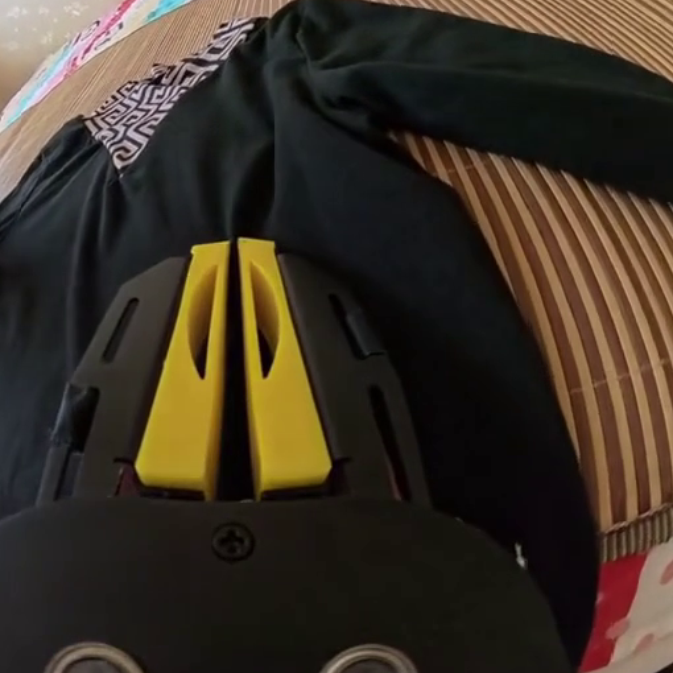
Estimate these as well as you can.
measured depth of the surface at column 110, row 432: 61 mm.
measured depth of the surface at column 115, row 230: 204 mm.
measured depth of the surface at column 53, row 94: 554 mm.
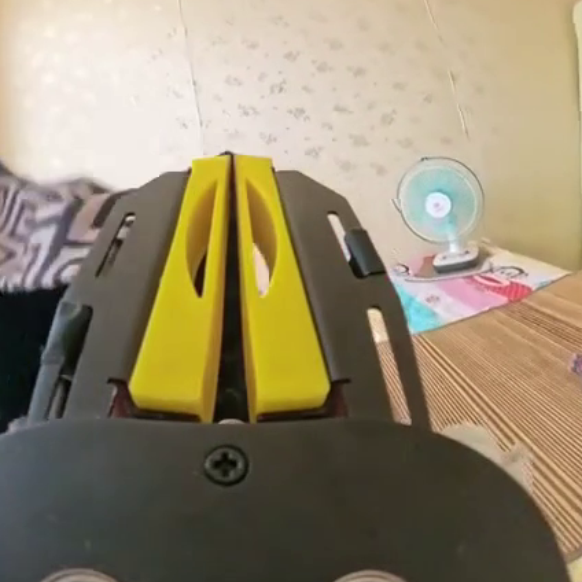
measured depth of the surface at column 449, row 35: 1725 mm.
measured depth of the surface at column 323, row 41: 1704 mm.
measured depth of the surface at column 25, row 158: 1771 mm.
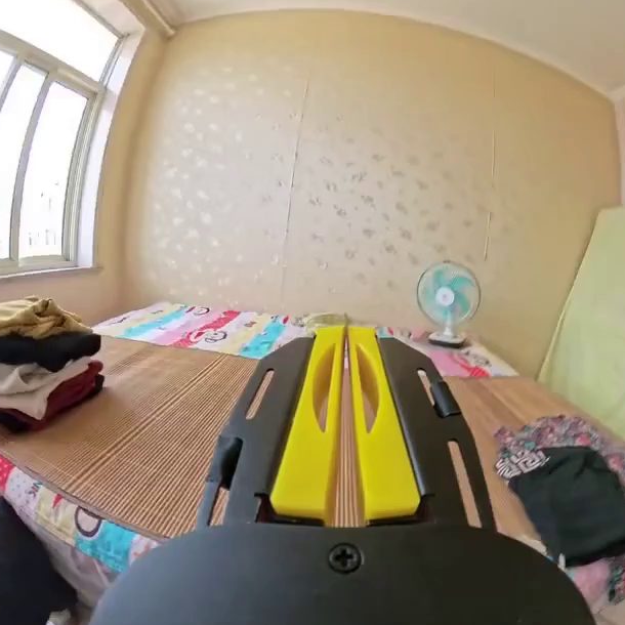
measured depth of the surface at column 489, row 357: 1381 mm.
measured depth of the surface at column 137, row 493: 413 mm.
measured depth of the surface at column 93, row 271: 1761 mm.
